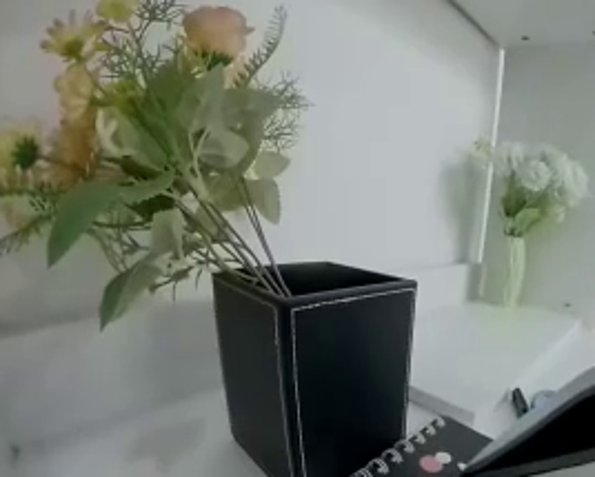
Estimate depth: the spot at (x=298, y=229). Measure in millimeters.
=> about 361 millimetres
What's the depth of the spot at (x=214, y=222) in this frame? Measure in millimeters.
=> about 231 millimetres
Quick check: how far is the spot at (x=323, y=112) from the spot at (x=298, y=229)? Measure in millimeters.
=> about 126 millimetres
